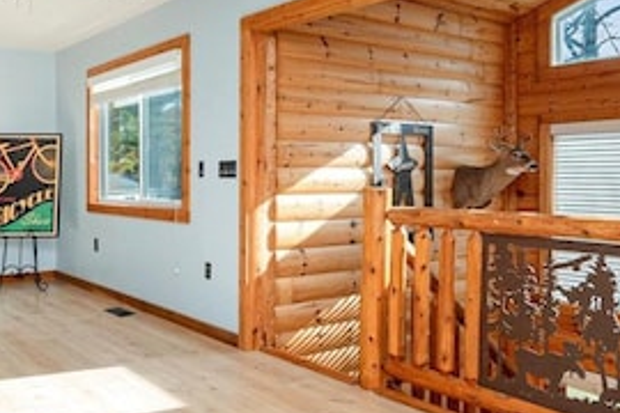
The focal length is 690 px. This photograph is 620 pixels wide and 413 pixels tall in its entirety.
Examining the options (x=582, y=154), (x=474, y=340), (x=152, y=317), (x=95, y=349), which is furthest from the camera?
(x=582, y=154)

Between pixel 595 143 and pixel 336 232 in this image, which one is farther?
pixel 595 143

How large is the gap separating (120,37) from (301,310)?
9.68 feet

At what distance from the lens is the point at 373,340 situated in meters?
3.83

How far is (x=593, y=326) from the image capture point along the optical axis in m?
2.97

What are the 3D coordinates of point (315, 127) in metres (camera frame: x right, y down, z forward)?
(0.02, -0.57, 4.91)

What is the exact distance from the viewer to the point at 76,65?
679 centimetres

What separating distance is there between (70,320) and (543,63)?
15.6ft

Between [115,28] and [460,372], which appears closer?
[460,372]

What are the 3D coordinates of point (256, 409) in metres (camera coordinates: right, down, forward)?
(-0.27, 0.98, 3.42)

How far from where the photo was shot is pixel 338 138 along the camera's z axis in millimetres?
5082

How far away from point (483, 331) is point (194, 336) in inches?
90.9

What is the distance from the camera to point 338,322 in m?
5.15

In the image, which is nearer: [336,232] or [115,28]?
[336,232]

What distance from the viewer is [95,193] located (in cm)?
665

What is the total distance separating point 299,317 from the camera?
4895 millimetres

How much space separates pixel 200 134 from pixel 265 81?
75 cm

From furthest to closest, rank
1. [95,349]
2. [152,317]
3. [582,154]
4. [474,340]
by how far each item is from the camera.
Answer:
[582,154]
[152,317]
[95,349]
[474,340]

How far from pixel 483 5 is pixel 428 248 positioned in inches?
131

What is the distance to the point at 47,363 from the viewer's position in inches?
163

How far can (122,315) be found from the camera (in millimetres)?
5498

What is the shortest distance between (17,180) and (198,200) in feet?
8.67

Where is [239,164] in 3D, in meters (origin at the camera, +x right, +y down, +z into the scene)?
(-0.48, -0.29, 4.61)
